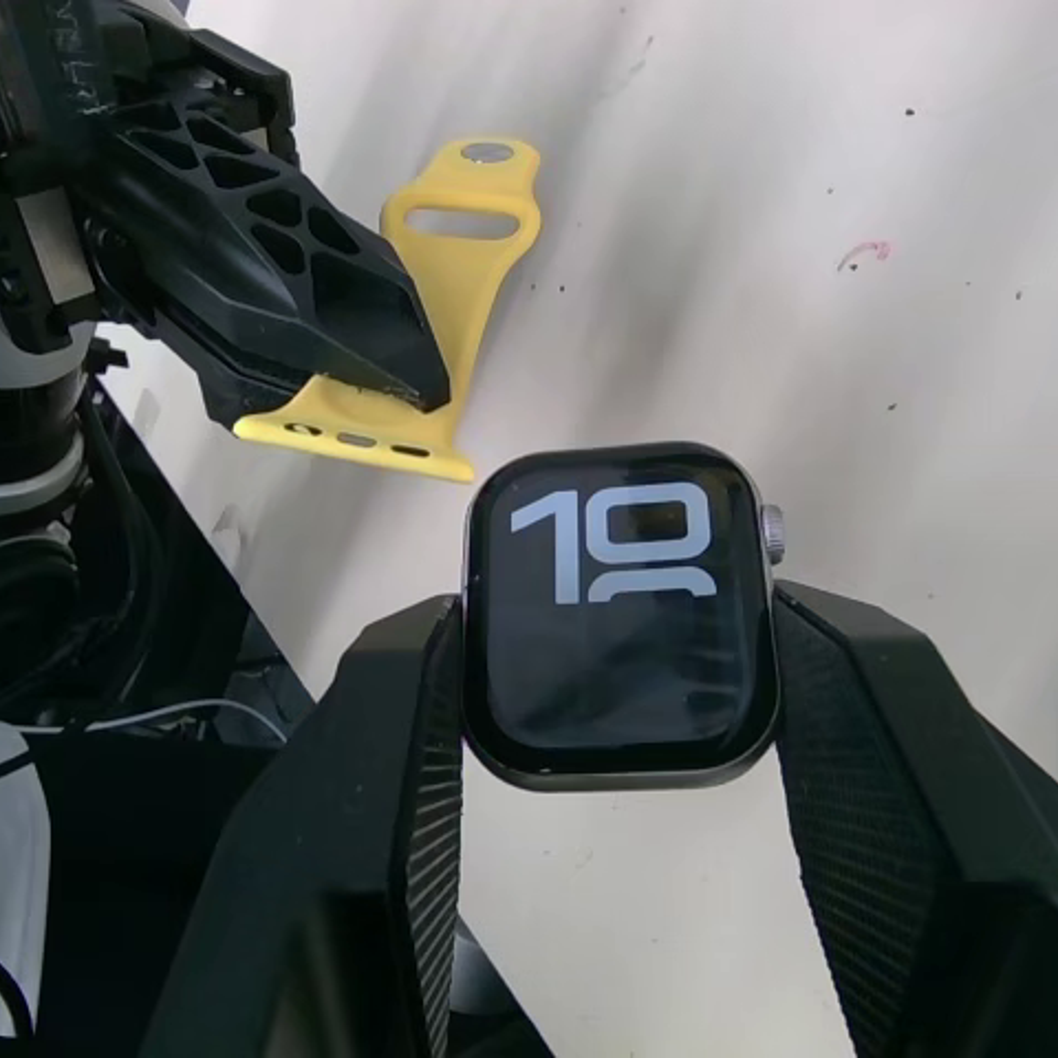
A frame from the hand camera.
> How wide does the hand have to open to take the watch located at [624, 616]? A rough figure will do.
I'd estimate 3 centimeters.
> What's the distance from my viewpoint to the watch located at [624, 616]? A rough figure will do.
10 centimeters from the camera.
